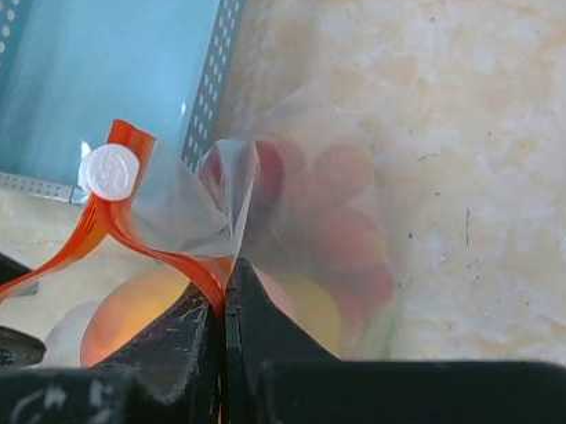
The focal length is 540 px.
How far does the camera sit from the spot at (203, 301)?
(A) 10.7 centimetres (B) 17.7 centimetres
A
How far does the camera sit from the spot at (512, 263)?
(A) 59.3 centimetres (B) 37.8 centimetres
B
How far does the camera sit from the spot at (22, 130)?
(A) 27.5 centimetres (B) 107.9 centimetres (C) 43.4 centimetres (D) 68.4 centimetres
C
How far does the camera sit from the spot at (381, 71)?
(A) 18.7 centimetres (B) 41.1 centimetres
B
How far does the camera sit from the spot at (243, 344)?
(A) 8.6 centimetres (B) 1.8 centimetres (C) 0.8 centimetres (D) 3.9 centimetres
A
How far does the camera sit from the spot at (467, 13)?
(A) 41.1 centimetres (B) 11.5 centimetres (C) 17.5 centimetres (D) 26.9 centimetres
A
